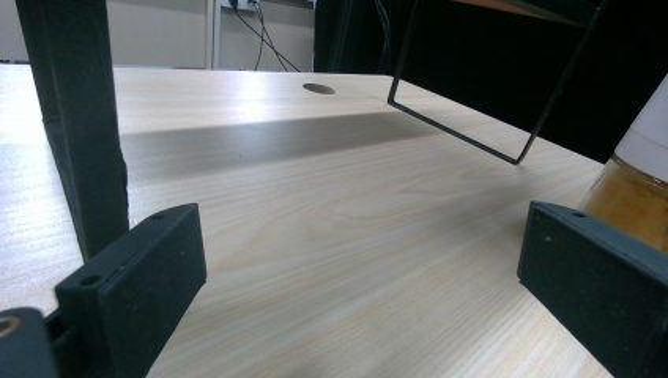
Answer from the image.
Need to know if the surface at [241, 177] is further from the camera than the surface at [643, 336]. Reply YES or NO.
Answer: YES.
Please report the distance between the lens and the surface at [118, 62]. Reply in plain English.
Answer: Roughly 126.0 cm from the viewpoint.
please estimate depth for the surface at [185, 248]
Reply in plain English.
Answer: 8.2 cm or so.
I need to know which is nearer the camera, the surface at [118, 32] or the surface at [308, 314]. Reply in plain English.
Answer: The surface at [308, 314], by the look of it.
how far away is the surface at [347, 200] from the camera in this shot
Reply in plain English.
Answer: 25.5 cm.
